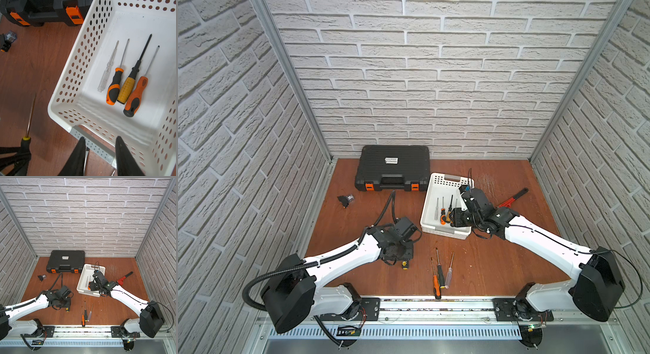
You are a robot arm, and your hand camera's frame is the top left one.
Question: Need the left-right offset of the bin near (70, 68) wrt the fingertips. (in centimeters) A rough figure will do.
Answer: Left: 6 cm

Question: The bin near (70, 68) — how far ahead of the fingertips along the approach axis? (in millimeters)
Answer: 133 mm

